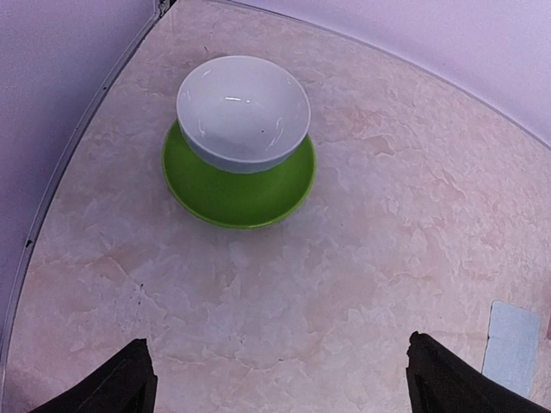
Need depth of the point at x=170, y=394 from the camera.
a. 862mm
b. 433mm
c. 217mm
c
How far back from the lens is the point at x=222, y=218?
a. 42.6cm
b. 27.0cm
b
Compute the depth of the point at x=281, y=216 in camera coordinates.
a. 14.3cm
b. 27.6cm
b
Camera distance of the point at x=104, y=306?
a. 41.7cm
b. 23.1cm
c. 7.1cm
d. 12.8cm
b
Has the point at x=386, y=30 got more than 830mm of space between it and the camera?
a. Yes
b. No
b
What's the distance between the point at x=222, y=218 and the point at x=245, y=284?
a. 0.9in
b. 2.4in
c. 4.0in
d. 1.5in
b
